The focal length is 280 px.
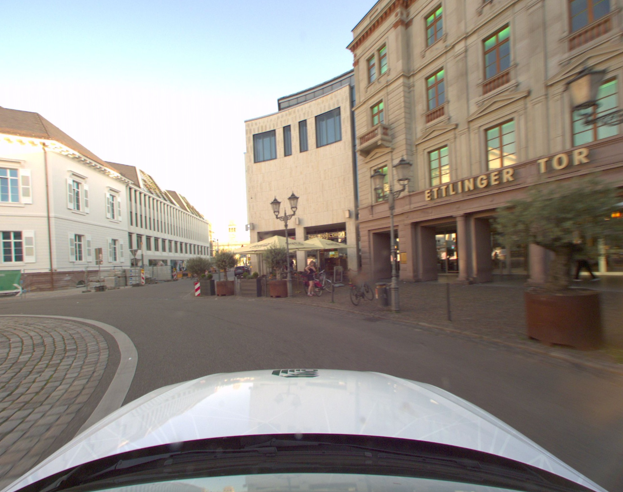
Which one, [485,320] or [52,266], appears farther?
[52,266]

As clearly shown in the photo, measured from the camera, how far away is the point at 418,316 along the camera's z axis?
7693 mm

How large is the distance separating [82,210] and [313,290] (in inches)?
1097

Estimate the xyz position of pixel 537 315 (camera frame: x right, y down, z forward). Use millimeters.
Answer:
(3903, 1208, 5143)

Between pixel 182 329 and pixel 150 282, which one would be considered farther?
pixel 150 282

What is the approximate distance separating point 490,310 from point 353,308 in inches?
144

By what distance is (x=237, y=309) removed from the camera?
30.4ft

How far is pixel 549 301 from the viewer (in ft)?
16.2

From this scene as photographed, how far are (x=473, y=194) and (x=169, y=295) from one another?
16726 mm

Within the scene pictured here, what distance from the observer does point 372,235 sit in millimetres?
19258

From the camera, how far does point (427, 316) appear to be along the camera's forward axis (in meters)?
7.60

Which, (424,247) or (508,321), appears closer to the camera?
(508,321)

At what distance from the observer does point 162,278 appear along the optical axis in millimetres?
33864

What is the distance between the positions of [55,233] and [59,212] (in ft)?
6.71

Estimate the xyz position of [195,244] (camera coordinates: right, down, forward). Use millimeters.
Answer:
(-26717, -203, 62710)

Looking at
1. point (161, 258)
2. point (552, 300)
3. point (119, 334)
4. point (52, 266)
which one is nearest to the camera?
point (552, 300)

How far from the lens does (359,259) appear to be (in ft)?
68.8

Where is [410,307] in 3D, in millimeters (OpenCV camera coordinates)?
(3004, 1893, 8800)

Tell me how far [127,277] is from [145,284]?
2.32m

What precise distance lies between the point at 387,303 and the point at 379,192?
137 inches

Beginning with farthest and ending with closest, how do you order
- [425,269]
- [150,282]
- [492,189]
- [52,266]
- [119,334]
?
[150,282], [52,266], [425,269], [492,189], [119,334]

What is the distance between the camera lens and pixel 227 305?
10406 mm

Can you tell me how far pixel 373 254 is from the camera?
754 inches
